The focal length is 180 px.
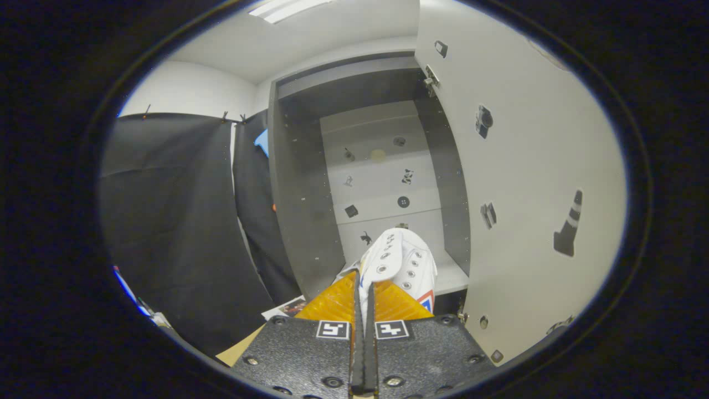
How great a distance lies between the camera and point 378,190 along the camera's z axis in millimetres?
577

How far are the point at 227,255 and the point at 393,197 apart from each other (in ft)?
2.979

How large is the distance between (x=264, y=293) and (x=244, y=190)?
70.1cm

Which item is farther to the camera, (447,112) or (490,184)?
(447,112)

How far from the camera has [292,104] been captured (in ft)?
1.337

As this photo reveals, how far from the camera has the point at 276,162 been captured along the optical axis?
0.336m

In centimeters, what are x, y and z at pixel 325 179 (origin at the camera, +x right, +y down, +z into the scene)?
(-11.3, -10.0, 57.4)

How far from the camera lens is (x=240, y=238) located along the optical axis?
0.852 metres

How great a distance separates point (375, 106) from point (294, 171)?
0.411 meters

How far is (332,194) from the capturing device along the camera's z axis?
23.79 inches

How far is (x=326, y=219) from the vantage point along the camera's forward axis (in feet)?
1.732

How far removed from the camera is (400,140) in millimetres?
556

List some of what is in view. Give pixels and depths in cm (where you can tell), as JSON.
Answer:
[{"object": "white shoe", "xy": [399, 264]}, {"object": "printed sheet", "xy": [288, 306]}, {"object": "pale back panel", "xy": [381, 183], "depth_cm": 57.4}, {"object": "pale bottom ledge", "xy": [451, 280], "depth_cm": 36.0}, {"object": "door", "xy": [525, 194]}, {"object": "hinge", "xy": [431, 80], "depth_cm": 26.5}]

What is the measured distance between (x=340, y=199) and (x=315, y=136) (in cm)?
26.0

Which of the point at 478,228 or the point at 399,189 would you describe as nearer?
the point at 478,228

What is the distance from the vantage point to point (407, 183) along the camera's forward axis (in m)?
0.559

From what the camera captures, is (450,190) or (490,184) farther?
(450,190)

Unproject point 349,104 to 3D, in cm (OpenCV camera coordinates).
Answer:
(-3.7, -38.8, 51.1)
